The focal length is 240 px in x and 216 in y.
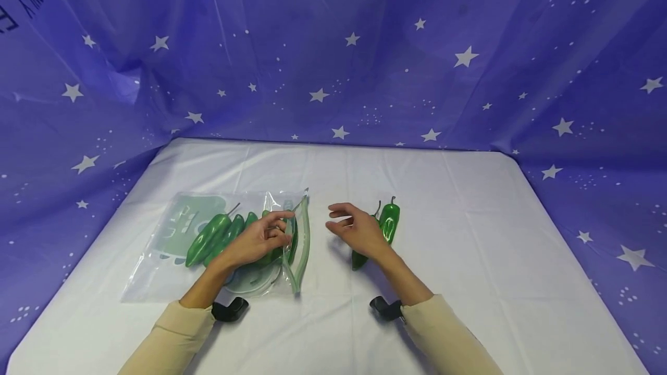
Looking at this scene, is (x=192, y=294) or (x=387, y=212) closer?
(x=192, y=294)

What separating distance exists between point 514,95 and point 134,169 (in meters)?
0.93

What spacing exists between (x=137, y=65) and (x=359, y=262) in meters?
0.63

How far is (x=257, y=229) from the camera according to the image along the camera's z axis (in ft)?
1.36

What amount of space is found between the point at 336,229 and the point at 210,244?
25.9 centimetres

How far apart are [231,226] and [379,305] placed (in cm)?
32.7

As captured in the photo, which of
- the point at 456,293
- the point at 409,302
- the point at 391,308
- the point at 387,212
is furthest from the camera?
the point at 387,212

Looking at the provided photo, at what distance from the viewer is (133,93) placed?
0.46 m

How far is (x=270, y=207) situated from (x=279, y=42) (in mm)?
364

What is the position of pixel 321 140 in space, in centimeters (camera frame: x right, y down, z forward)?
(-3.7, -14.8, 68.9)

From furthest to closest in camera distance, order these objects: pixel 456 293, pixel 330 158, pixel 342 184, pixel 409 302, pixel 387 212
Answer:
pixel 330 158 → pixel 342 184 → pixel 387 212 → pixel 456 293 → pixel 409 302

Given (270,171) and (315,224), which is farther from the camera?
(270,171)

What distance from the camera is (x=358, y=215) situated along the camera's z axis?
1.368ft

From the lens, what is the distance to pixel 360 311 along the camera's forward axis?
0.43 meters

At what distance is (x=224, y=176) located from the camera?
2.036 ft

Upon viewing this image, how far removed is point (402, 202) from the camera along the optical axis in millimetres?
591

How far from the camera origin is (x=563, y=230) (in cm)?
56.1

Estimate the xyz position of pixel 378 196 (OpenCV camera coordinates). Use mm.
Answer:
(108, 24, 602)

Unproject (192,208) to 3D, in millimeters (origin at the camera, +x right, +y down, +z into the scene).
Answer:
(-320, 51, 552)

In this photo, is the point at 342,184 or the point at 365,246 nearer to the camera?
the point at 365,246

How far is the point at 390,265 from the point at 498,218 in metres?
0.38

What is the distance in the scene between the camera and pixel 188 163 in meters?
0.64

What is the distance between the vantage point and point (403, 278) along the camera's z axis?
1.150ft
